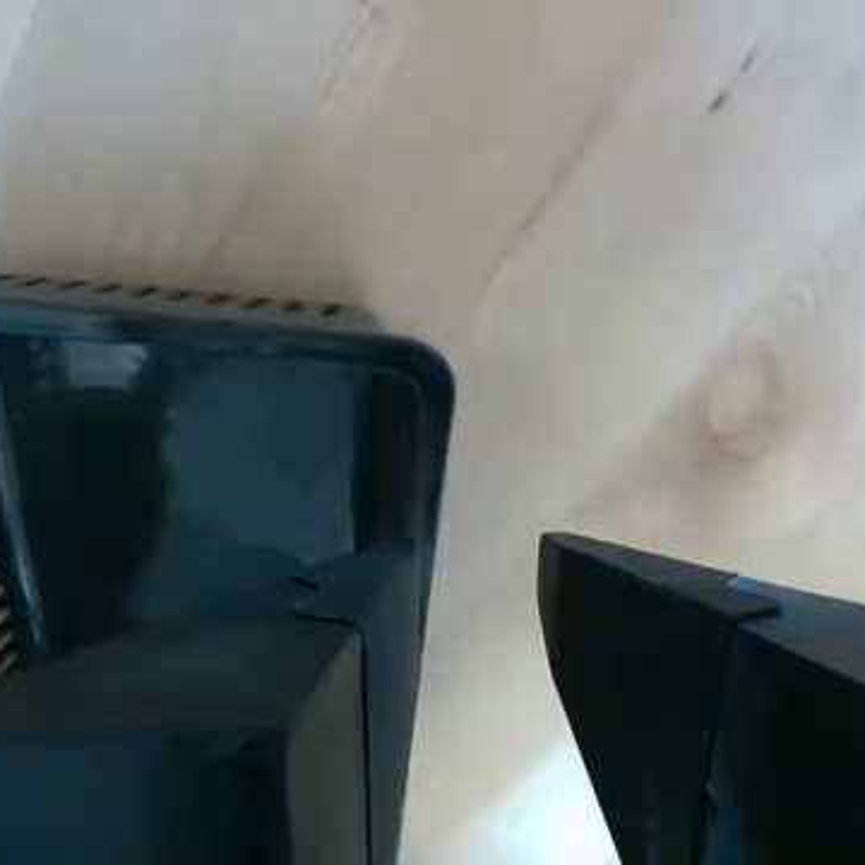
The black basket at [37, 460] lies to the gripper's left.
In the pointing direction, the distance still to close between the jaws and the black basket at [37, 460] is 6.6 cm.
